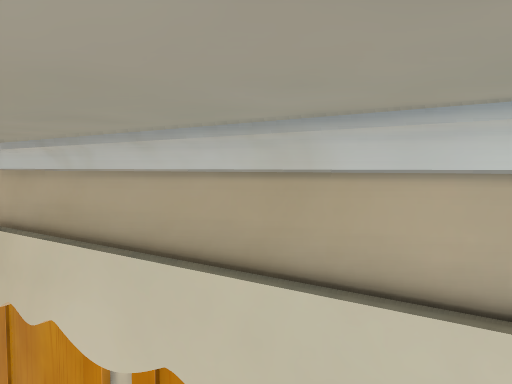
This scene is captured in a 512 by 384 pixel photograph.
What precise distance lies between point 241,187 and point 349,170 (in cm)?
9.4

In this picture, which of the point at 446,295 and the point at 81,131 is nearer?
the point at 446,295

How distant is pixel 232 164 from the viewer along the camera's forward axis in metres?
0.302

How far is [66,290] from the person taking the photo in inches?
16.83

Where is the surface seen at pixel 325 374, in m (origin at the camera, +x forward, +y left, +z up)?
(0.254, -0.046, -0.120)

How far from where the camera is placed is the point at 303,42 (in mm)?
97

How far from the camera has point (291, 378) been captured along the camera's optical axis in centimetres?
26.8

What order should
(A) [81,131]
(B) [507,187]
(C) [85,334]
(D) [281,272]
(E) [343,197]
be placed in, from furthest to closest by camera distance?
(C) [85,334] > (A) [81,131] > (D) [281,272] > (E) [343,197] > (B) [507,187]

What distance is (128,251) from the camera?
388 millimetres

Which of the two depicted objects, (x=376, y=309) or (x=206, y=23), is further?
(x=376, y=309)

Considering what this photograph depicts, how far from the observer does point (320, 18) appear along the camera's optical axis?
0.082m

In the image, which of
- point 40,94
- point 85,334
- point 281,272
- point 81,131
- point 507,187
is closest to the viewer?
point 40,94

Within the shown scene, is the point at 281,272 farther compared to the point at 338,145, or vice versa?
the point at 281,272

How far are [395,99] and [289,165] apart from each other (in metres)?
0.109

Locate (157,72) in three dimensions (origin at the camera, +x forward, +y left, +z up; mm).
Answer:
(127, 33, 40)

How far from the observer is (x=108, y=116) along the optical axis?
0.769ft

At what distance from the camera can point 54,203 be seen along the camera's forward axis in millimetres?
471

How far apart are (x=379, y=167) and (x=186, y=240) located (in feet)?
0.612

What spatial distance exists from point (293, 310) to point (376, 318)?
0.057 m

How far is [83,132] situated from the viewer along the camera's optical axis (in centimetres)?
33.8

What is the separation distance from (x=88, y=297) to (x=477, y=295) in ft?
1.175

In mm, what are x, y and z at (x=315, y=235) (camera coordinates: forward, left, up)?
(275, -43, -31)

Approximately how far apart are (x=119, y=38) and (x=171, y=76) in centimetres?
3.9
